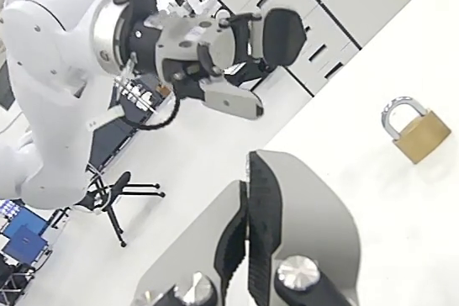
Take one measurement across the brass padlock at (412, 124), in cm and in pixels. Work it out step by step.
Physical size ≈ 4.0 cm
Opposite edges: (394, 143), (427, 110)
Apparent size = √((427 - 394)² + (143 - 110)²) = 47 px
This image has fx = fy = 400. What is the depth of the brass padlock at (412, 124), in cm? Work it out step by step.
Distance = focal length · physical size / apparent size = 400 · 4.0 / 47 = 34.0 cm
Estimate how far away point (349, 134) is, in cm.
50.6
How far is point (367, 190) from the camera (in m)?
0.405
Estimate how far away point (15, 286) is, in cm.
434.3
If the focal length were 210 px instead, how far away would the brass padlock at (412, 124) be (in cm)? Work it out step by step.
Distance = focal length · physical size / apparent size = 210 · 4.0 / 47 = 17.9 cm
